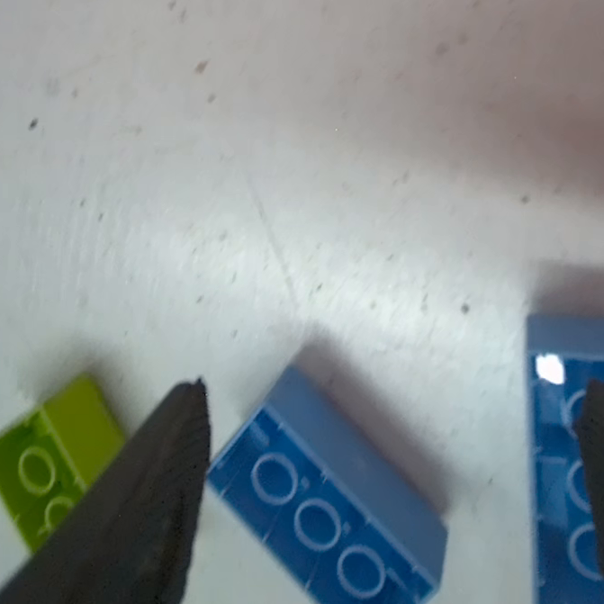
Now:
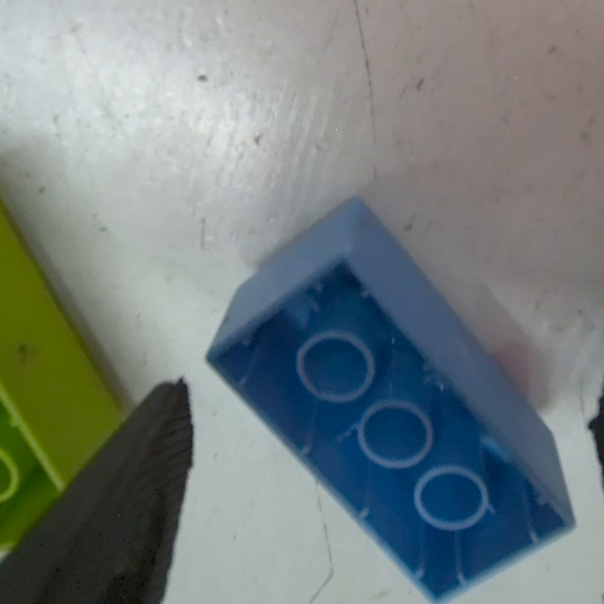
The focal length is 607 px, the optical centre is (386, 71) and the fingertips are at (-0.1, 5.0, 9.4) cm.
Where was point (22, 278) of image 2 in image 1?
[110, 438]
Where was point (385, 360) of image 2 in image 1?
[305, 473]
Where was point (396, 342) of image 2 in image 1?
[310, 460]
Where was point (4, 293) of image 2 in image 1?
[99, 448]
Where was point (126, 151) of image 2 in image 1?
[163, 350]
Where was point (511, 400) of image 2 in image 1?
[405, 501]
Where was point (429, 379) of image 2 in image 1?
[333, 487]
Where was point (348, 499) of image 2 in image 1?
[297, 573]
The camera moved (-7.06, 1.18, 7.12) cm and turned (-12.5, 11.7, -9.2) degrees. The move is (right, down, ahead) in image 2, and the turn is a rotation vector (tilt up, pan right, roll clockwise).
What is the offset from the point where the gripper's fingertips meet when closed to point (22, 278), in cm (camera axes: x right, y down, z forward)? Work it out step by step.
Match in image 1: (110, 438)
Lens distortion: small
Without the rotation = (110, 438) rotated by (12.5, -11.7, 9.2) degrees = (-68, 252)
Disparity in x = -68 - 22 = -90 px
Pixels from centre = -68 - 386 = -454 px
Depth = (focal length · move right - pixels from centre · move ahead) / disparity = (607 · (-7.06) - (-454) · 7.12) / (-90) = (-4285.42 - (-3232.48)) / (-90) = -1052.94 / (-90) = 11.7 cm
Right of the camera ≈ -7.0 cm
Down from the camera ≈ 3.8 cm
From the fingertips = (right, down, depth) - fingertips = (-7.0, 3.8, 11.7) - (-0.1, 5.0, 9.4) = (-6.9, -1.2, 2.3) cm
If I closed now, would that point be between the fingertips? no
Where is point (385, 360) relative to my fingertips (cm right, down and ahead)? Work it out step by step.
Match in image 1: (305, 473)
Lens distortion: small
Without the rotation = (305, 473) rotated by (12.5, -11.7, 9.2) degrees = (139, 295)
Disparity in x = 139 - 385 = -246 px
Pixels from centre = 139 - 386 = -247 px
Depth = (focal length · move right - pixels from centre · move ahead) / disparity = (607 · (-7.06) - (-247) · 7.12) / (-246) = (-4285.42 - (-1758.64)) / (-246) = -2526.78 / (-246) = 10.3 cm
Right of the camera ≈ 0.0 cm
Down from the camera ≈ 4.6 cm
From the fingertips = (right, down, depth) - fingertips = (0.0, 4.6, 10.3) - (-0.1, 5.0, 9.4) = (0.1, -0.4, 0.9) cm
If I closed now, would that point be between the fingertips? maybe
